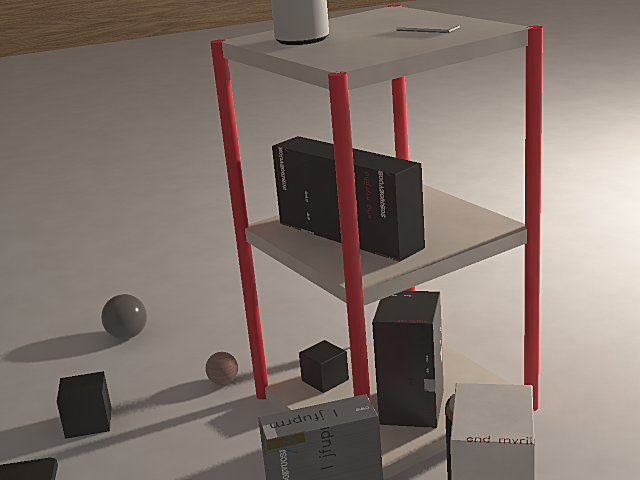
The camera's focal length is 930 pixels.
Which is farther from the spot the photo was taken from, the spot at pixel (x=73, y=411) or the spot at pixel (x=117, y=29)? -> the spot at pixel (x=117, y=29)
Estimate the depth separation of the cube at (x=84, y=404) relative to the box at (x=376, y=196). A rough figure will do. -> 15 cm
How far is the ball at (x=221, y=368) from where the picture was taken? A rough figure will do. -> 111 cm
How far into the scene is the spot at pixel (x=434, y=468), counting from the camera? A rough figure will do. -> 95 cm
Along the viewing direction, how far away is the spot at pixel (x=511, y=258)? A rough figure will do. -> 139 cm
